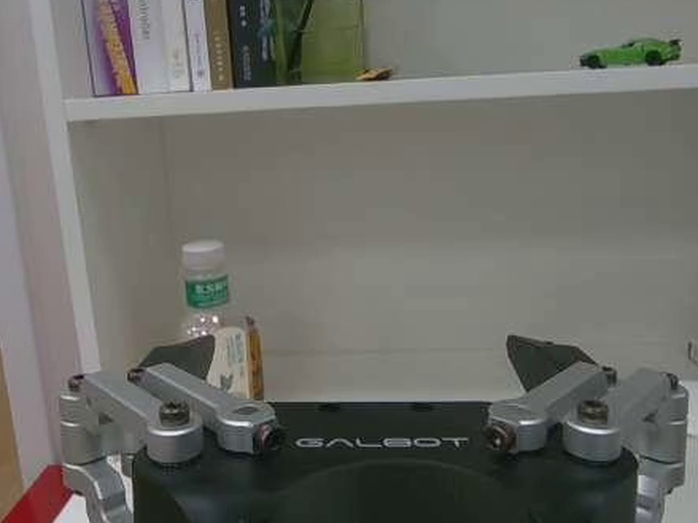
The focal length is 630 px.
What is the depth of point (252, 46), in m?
0.562
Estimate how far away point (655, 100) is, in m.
0.724
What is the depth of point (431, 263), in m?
0.782
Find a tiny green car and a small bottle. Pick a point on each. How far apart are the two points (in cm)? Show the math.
Tiny green car: at (647, 51), depth: about 53.4 cm
Small bottle: at (205, 278), depth: about 57.9 cm
Difference across the image: about 43.5 cm
Depth difference = 57.9 - 53.4 = 4.5 cm
Distance = sqrt(difference across the image^2 + depth difference^2) = sqrt(43.5^2 + 4.5^2) = 43.7 cm
